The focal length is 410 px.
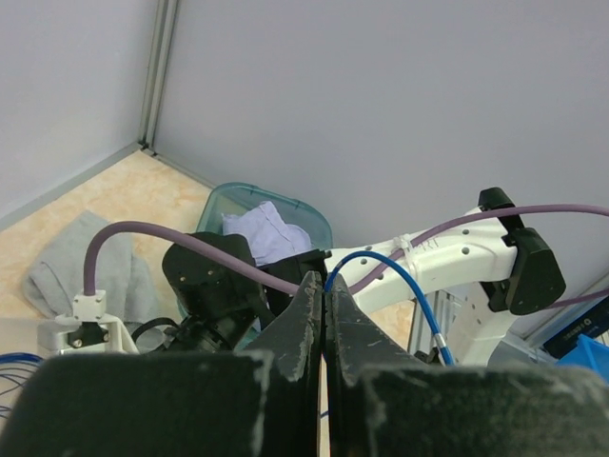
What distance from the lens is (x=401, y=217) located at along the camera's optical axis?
2.947 feet

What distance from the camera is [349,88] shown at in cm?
78.7

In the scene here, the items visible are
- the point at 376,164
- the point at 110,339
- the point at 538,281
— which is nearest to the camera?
the point at 110,339

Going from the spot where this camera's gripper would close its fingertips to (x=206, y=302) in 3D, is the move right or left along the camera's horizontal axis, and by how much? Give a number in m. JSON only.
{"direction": "left", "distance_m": 0.086}

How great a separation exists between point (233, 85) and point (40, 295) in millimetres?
525

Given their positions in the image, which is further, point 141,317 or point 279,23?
point 279,23

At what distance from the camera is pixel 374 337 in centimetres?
8.7

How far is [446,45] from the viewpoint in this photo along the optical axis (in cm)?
69.2

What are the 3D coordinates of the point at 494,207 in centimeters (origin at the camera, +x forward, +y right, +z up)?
(41.2, 19.5, 2.2)

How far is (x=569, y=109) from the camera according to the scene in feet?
2.231

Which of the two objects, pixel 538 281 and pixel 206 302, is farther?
pixel 538 281

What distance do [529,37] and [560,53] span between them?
0.057 m

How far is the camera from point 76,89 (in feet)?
2.336

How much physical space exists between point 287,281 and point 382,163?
1.717 ft

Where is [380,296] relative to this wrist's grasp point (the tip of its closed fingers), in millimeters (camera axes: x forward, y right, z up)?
(224, 62, -43)

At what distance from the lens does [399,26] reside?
2.304 ft

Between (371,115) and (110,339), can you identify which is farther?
(371,115)

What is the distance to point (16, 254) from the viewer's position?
0.647 meters

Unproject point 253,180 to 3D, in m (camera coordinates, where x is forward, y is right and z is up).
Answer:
(0.972, -0.118, 0.113)

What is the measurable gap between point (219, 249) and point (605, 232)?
80.3cm

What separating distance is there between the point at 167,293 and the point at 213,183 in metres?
0.378

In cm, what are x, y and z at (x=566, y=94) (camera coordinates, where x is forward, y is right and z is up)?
(66.9, 44.4, 22.6)

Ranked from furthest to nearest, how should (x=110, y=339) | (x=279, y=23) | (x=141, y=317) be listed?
1. (x=279, y=23)
2. (x=141, y=317)
3. (x=110, y=339)

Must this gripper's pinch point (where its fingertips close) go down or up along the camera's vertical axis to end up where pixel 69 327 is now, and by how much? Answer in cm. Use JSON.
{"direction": "down", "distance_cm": 5.1}

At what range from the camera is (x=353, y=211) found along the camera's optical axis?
0.930 meters

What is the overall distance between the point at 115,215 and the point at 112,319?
1.654ft

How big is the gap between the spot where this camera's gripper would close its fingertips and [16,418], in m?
0.116
